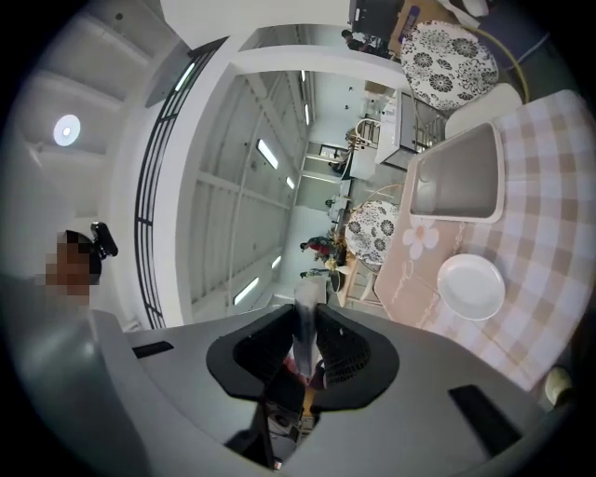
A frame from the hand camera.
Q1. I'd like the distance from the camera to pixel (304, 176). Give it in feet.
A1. Roughly 15.6 feet.

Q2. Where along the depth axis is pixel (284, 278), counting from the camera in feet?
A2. Roughly 16.1 feet.

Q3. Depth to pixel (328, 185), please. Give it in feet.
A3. Roughly 15.6 feet.

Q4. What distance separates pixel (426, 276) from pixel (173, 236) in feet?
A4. Roughly 5.9 feet.

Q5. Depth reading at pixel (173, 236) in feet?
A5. Roughly 3.6 feet.

